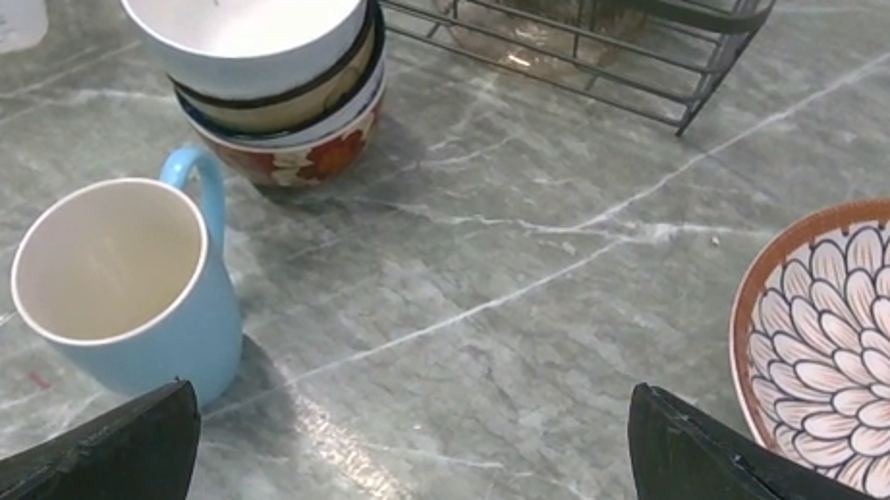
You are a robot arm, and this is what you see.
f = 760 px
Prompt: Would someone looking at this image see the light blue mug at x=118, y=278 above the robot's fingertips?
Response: Yes.

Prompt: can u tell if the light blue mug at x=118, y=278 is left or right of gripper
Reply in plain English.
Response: Left.

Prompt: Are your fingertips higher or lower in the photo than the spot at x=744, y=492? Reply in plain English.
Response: The fingertips are higher in the photo.

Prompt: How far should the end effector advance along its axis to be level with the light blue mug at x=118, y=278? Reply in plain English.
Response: 6.3 inches along the approach axis.

